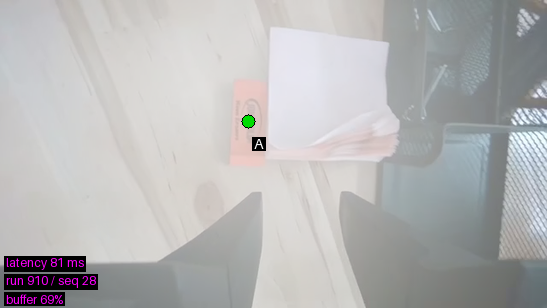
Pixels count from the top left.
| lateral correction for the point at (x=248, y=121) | Left |
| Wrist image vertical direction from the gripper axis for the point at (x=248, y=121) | Up |
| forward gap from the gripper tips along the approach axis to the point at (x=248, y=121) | 0.054 m |
